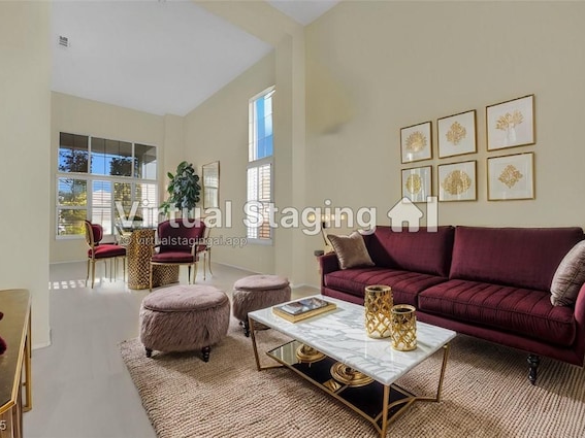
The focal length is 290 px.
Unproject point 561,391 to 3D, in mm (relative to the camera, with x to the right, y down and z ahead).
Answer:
(1584, 1019, 1773)

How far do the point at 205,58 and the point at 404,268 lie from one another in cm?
465

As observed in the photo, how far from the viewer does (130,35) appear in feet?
13.6

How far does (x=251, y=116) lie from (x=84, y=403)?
488 cm

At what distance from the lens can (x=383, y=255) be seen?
3.16 m

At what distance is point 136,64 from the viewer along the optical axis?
494cm

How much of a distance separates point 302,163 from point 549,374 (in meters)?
3.43

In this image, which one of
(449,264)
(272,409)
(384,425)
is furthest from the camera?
(449,264)

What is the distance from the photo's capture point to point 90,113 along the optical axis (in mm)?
6283

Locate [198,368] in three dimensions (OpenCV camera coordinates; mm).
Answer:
(-644, 1017, 1909)

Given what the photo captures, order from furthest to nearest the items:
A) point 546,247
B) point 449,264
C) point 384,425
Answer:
1. point 449,264
2. point 546,247
3. point 384,425

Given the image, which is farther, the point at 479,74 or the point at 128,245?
the point at 128,245

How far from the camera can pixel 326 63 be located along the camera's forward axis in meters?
4.11

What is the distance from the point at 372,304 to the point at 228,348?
125 centimetres

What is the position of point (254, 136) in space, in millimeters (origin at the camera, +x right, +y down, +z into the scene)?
(-739, -1561, 5371)

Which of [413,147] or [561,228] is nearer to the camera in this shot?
[561,228]

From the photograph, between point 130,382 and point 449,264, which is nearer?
point 130,382

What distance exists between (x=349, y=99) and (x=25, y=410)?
4162 millimetres

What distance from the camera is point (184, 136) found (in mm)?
7576

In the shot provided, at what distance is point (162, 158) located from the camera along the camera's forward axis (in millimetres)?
7396

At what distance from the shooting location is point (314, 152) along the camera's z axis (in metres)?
4.31

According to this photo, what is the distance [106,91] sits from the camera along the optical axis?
19.4 ft

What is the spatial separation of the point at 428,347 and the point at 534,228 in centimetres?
176
